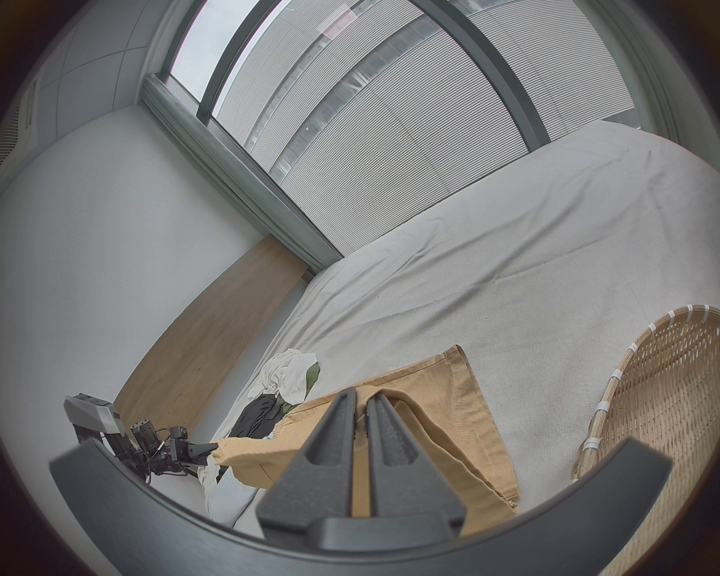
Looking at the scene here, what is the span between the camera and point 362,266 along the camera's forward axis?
2.957ft

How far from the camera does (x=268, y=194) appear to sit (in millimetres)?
1125

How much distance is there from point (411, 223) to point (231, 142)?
139.9cm

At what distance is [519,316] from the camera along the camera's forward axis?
9.55 inches

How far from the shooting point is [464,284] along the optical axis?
0.375m

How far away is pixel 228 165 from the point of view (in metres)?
0.997

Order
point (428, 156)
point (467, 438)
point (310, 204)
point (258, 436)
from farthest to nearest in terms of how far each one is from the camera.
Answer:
point (310, 204), point (428, 156), point (258, 436), point (467, 438)

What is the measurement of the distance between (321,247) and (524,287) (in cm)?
122.8

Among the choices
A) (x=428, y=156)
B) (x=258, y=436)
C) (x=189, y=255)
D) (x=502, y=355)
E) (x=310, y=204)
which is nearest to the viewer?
(x=502, y=355)

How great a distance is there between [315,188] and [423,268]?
0.987 metres

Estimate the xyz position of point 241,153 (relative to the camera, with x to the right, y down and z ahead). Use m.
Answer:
(-0.838, -0.961, 1.080)

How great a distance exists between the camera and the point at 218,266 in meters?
1.066

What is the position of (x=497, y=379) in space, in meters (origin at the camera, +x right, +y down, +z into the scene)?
(0.184, 0.120, 0.209)

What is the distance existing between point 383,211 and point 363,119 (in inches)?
21.10

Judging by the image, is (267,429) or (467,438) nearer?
(467,438)

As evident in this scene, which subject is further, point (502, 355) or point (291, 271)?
point (291, 271)

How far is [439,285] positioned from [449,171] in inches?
31.10

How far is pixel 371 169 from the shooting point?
3.225 ft

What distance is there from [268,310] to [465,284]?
3.590ft

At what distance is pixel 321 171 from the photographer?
1.072m

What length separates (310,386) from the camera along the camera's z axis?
0.495 metres

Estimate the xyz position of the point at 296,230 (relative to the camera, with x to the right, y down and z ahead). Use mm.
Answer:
(-422, -397, 1252)

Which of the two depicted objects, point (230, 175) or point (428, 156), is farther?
point (230, 175)
